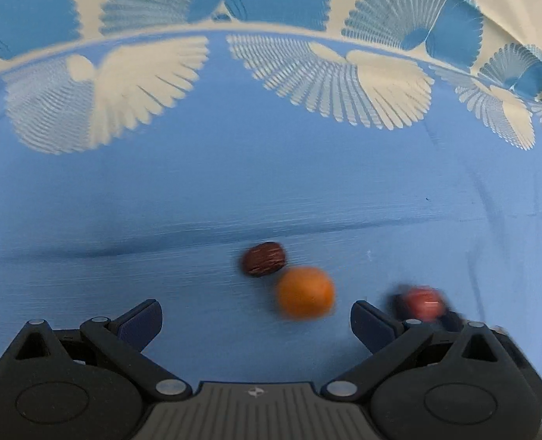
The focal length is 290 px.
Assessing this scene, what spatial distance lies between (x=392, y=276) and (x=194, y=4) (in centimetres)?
34.7

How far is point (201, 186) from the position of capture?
226 millimetres

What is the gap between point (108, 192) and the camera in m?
0.214

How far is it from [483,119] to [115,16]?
50.6cm

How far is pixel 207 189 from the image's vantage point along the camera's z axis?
226 mm

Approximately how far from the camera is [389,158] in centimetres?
26.4

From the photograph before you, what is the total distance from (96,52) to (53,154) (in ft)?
0.461

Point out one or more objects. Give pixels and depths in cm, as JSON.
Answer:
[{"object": "red fruit", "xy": [423, 302], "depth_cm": 18.8}, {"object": "orange fruit", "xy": [305, 293], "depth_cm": 17.6}, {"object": "dark brown date", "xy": [264, 259], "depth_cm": 19.6}, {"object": "blue cloth", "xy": [228, 190], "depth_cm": 22.8}]

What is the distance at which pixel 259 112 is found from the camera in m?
0.264

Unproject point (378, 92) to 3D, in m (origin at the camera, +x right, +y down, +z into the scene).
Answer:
(0.127, -0.150, 0.302)

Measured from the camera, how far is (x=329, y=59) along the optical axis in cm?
31.2

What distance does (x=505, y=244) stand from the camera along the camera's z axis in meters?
0.246

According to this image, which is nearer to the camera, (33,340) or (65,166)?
(33,340)

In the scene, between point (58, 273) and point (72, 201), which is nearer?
point (58, 273)

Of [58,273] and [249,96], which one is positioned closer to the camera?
[58,273]

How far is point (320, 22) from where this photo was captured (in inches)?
12.03

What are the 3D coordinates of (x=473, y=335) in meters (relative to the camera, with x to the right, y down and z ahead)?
(0.069, 0.037, 0.074)
